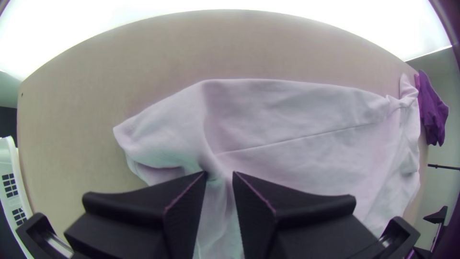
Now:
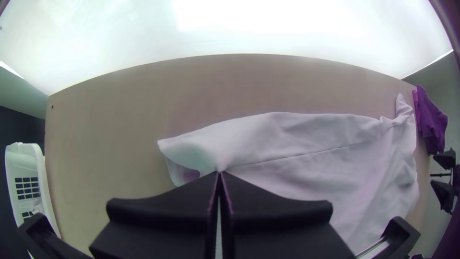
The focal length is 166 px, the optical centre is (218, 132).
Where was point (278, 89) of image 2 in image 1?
[264, 50]
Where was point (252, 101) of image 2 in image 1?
[230, 63]
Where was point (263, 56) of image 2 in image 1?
[246, 12]
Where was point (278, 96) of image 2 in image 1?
[264, 58]
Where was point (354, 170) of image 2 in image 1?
[359, 154]
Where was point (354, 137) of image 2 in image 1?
[362, 116]
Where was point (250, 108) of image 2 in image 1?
[228, 71]
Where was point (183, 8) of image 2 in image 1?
out of view
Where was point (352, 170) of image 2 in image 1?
[357, 155]
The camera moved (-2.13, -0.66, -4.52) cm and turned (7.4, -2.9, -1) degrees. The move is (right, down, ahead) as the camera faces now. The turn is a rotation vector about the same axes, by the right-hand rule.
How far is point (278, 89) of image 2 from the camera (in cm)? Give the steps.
Match in image 1: (264, 50)
Lens distortion: too large to triangulate
Estimated depth ≈ 19.5 cm
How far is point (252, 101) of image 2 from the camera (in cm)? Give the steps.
Match in image 1: (230, 63)
Lens distortion: too large to triangulate
Estimated depth ≈ 19.1 cm
